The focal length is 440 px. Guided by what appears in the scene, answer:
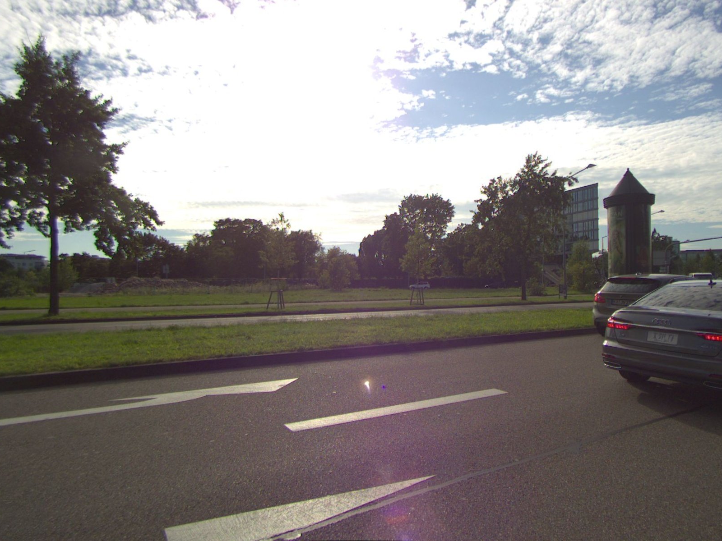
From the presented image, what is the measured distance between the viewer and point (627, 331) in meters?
5.35

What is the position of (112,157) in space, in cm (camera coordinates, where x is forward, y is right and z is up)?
(1852, -1037, 452)

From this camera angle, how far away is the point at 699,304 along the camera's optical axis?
4.90 metres

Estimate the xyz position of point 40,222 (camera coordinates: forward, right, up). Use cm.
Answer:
(1952, -1411, 200)

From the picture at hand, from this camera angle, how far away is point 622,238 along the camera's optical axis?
55.3 feet

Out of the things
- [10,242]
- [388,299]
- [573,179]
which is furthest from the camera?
[573,179]

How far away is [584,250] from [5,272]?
231 feet

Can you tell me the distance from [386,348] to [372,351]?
1.25ft

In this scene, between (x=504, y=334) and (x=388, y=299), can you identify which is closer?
(x=504, y=334)

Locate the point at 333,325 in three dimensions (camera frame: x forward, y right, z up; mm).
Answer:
(10274, -631, -1219)

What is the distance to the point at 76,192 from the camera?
16690 mm

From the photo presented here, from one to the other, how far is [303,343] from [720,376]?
19.0 feet

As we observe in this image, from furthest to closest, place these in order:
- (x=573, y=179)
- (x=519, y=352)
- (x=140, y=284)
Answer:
(x=140, y=284), (x=573, y=179), (x=519, y=352)

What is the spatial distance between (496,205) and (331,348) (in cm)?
2679

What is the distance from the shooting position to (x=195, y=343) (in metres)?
7.63

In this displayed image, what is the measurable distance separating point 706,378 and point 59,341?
923 cm

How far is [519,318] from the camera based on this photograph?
1227 centimetres

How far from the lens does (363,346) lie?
27.2 ft

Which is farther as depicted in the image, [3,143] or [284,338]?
[3,143]

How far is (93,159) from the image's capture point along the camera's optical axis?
17.2 meters

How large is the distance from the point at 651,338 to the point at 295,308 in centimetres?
1891

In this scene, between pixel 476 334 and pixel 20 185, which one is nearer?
pixel 476 334

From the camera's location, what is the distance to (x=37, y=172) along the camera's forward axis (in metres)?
17.9
